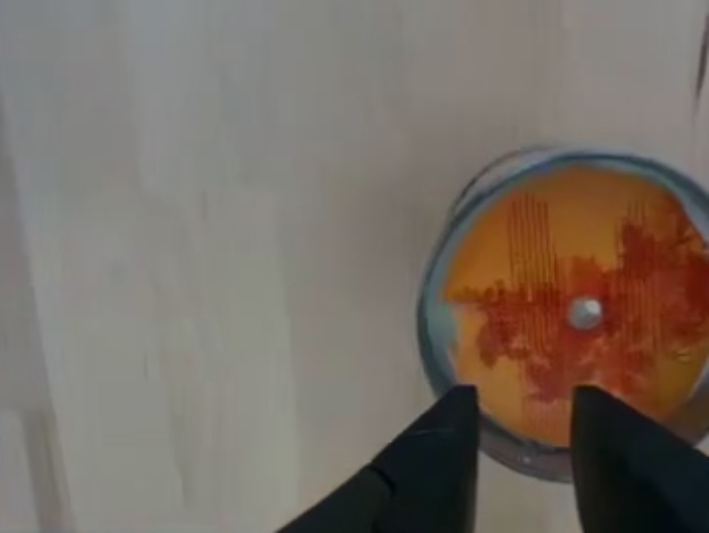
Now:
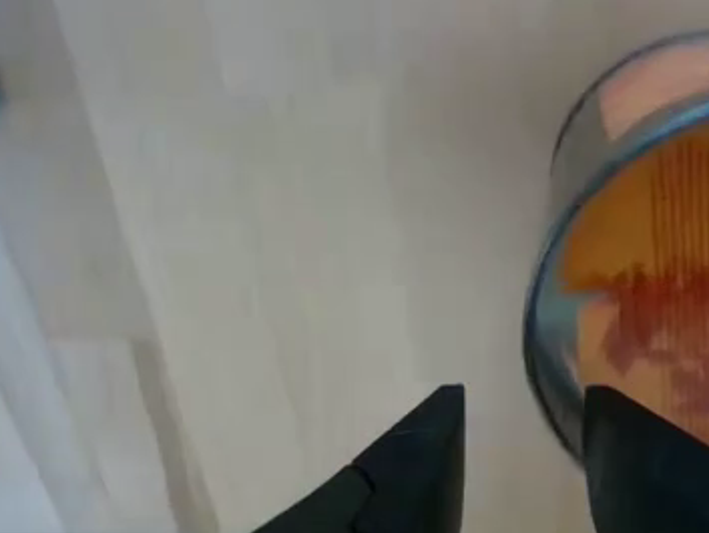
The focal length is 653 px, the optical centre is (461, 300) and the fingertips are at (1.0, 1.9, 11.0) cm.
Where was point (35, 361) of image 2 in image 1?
out of view
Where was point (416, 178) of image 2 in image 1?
[303, 263]
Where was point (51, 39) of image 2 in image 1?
out of view
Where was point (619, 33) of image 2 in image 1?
[464, 157]
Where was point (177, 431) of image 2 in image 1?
[59, 494]
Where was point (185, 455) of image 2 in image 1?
[63, 516]
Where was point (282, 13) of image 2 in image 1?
[202, 133]
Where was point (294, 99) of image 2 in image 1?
[205, 200]
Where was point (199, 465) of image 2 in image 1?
[74, 521]
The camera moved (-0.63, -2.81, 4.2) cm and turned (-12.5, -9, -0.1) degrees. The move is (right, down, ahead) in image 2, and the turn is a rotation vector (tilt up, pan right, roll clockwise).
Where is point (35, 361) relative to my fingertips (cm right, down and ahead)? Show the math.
In image 1: out of view, so can't triangulate
Estimated depth ≈ 24.5 cm
Right of the camera ≈ -16.2 cm
Down from the camera ≈ 2.3 cm
Offset = (right, down, depth) - fingertips = (-16.2, 2.3, 24.5) - (1.0, 1.9, 11.0) = (-17.2, 0.4, 13.5) cm
Between the fingers? no
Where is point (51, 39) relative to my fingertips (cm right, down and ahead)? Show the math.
In image 1: out of view, so can't triangulate
Estimated depth ≈ 19.0 cm
Right of the camera ≈ -12.1 cm
Down from the camera ≈ -7.7 cm
Offset = (right, down, depth) - fingertips = (-12.1, -7.7, 19.0) - (1.0, 1.9, 11.0) = (-13.1, -9.6, 8.0) cm
Between the fingers? no
